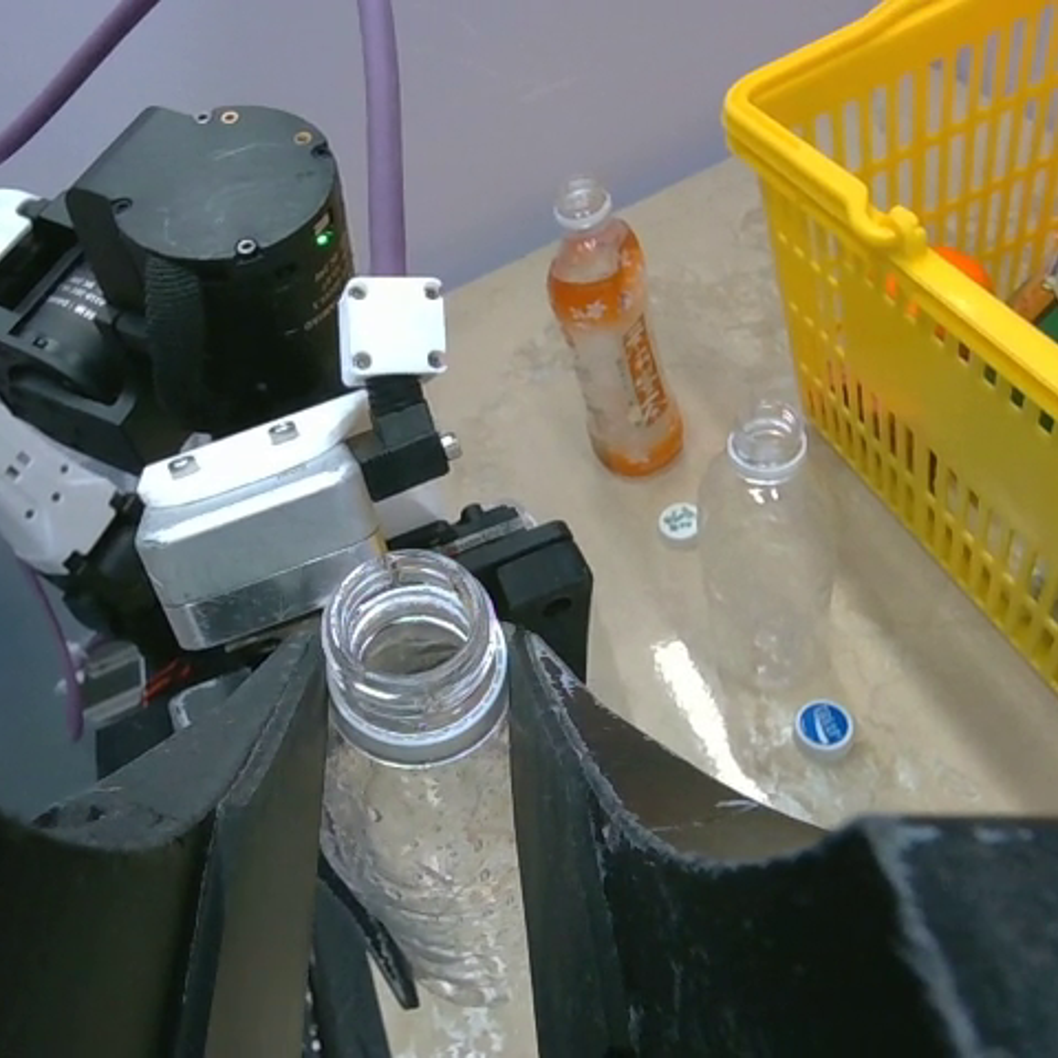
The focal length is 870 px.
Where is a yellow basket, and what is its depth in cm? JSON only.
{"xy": [946, 122], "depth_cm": 47.1}
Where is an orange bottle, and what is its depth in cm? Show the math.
Position in the image: (598, 265)
Opposite edges: (565, 337), (644, 318)
Size in pixels = √((644 - 565)² + (337 - 318)²) = 81 px
Physical size ≈ 4.8 cm
Depth = focal length · physical size / size in pixels = 870 · 4.8 / 81 = 51.6 cm
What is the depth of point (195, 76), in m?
0.65
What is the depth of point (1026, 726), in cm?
44.8
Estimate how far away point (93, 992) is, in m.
0.05
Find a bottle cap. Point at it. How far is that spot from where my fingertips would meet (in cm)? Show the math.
Where the fingertips would meet: at (419, 646), depth ≈ 14.9 cm
Bottle cap: at (823, 728), depth ≈ 46.8 cm
Ahead = object depth - fingertip depth = 46.8 - 14.9 = 31.9 cm
Right of the fingertips ≈ 21.6 cm
Down from the fingertips ≈ 8.3 cm
Total distance = √(ahead² + right² + down²) = √(31.9² + 21.6² + 8.3²) = 39.4 cm
